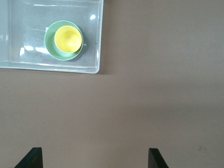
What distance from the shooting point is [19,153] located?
2.063 ft

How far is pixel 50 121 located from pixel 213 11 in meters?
0.659

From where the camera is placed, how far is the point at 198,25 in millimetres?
603

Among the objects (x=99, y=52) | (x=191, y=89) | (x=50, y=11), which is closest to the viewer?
(x=99, y=52)

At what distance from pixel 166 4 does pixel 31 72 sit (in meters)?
0.497

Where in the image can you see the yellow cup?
(68, 39)

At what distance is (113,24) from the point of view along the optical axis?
59.5 cm

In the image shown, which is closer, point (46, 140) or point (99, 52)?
point (99, 52)

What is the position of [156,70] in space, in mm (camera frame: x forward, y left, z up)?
(614, -148, 45)

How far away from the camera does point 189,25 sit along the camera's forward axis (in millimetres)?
602

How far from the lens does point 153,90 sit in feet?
2.035

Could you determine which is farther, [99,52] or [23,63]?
[23,63]

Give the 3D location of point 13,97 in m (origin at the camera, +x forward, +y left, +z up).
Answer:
(0.607, 0.340, -0.047)

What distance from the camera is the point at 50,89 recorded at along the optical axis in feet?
1.999

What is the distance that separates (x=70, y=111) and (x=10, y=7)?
39.3cm

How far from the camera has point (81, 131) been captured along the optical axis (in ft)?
2.058

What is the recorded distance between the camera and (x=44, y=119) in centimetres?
61.9

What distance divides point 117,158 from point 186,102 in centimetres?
31.6

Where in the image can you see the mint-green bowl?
[51,47]
